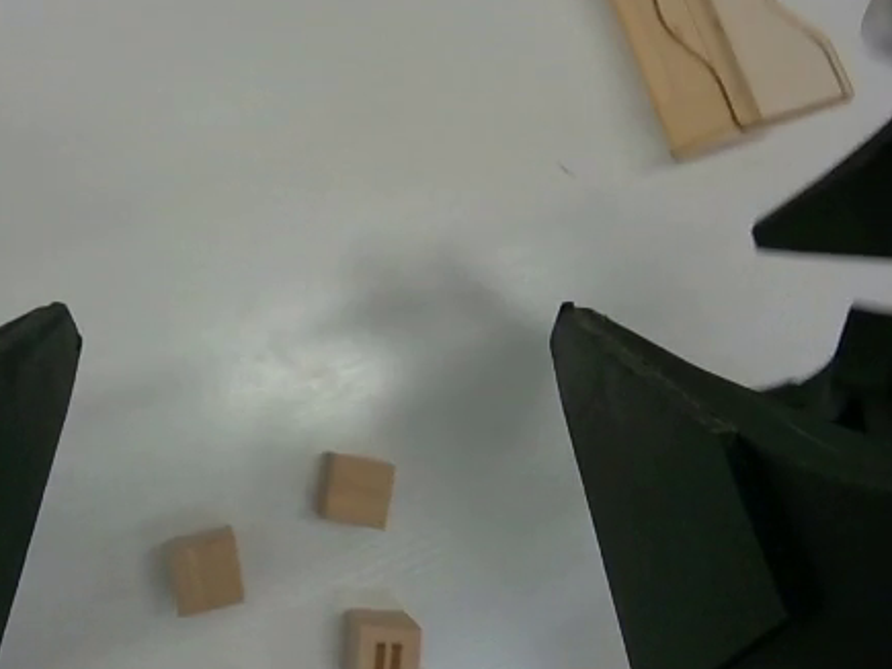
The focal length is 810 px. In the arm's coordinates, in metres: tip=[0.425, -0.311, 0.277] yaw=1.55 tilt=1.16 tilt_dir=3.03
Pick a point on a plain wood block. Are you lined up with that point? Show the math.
Plain wood block: pixel (382, 645)
Going straight down, the gripper lands at: (230, 407)
Error right in the picture ≈ 0.070 m
Error up in the picture ≈ -0.107 m
Picture right, in the arm's axes = (cos(yaw), sin(yaw)) = (cos(1.55), sin(1.55)) = (0.021, 1.000)
Picture up, in the arm's axes = (-sin(yaw), cos(yaw)) = (-1.000, 0.021)
Move = error right × picture right + error up × picture up = 0.070 × (0.021, 1.000) + (-0.107) × (-1.000, 0.021) = (0.108, 0.068) m
Target = tip + move = (0.425, -0.311) + (0.108, 0.068) = (0.533, -0.243) m
Length of the move = √(0.108² + 0.068²) = 0.128 m
Lined up (within 0.02 m)? 0.128 ≥ 0.02, so no
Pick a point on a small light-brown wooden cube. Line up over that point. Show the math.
Small light-brown wooden cube: pixel (204, 567)
Going straight down, the gripper lands at: (230, 407)
Error right in the picture ≈ -0.011 m
Error up in the picture ≈ -0.071 m
Picture right, in the arm's axes = (cos(yaw), sin(yaw)) = (cos(1.55), sin(1.55)) = (0.021, 1.000)
Picture up, in the arm's axes = (-sin(yaw), cos(yaw)) = (-1.000, 0.021)
Move = error right × picture right + error up × picture up = -0.011 × (0.021, 1.000) + (-0.071) × (-1.000, 0.021) = (0.071, -0.012) m
Target = tip + move = (0.425, -0.311) + (0.071, -0.012) = (0.496, -0.323) m
Length of the move = √(0.071² + (-0.012)²) = 0.072 m
Lined up to begin with (within 0.02 m)? 0.072 ≥ 0.02, so no
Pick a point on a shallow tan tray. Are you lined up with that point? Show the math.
Shallow tan tray: pixel (733, 68)
Going straight down, the gripper lands at: (230, 407)
Error right in the picture ≈ 0.301 m
Error up in the picture ≈ 0.203 m
Picture right, in the arm's axes = (cos(yaw), sin(yaw)) = (cos(1.55), sin(1.55)) = (0.021, 1.000)
Picture up, in the arm's axes = (-sin(yaw), cos(yaw)) = (-1.000, 0.021)
Move = error right × picture right + error up × picture up = 0.301 × (0.021, 1.000) + 0.203 × (-1.000, 0.021) = (-0.197, 0.305) m
Target = tip + move = (0.425, -0.311) + (-0.197, 0.305) = (0.228, -0.006) m
Length of the move = √((-0.197)² + 0.305²) = 0.363 m
Lined up (within 0.02 m)? 0.363 ≥ 0.02, so no
